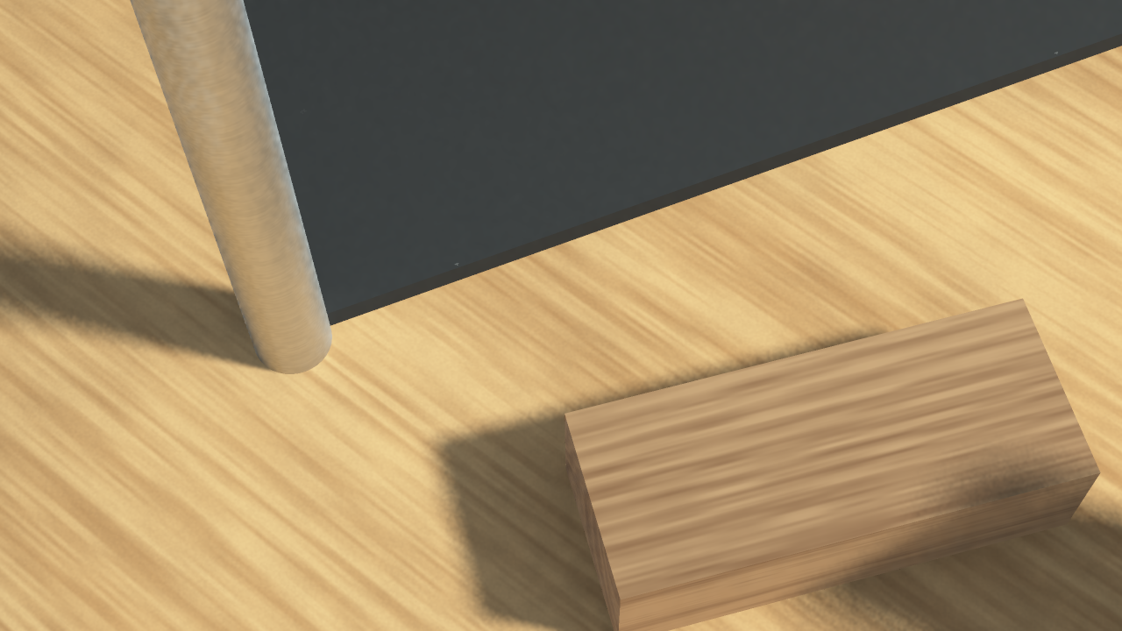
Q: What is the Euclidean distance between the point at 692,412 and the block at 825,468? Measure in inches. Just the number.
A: 1.1
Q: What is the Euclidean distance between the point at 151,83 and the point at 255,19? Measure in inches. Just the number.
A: 1.1
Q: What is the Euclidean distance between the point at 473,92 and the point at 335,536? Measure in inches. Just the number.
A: 4.3
